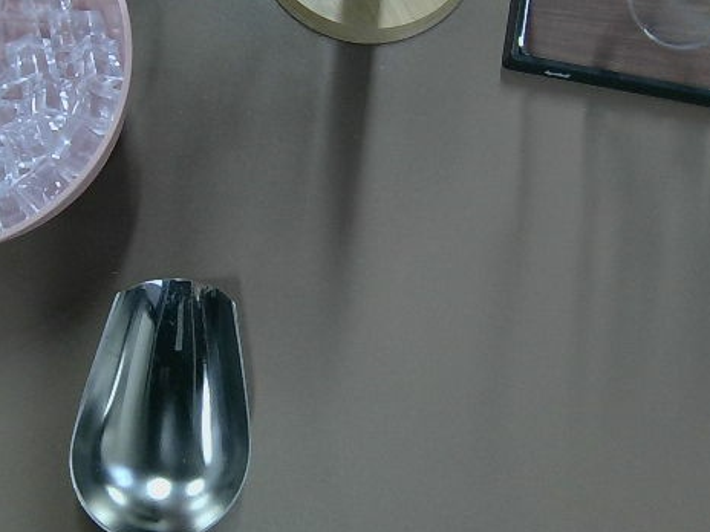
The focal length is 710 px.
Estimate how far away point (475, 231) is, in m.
0.444
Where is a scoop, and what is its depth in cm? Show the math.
Position in the image: (161, 444)
Edge pixels: (71, 457), (248, 457)
Size in pixels = 248 - 71 = 177 px
True size ≈ 9.6 cm
Distance = focal length * true size / size in pixels = 710 * 9.6 / 177 = 38.5 cm
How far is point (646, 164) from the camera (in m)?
0.453
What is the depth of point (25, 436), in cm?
42.1
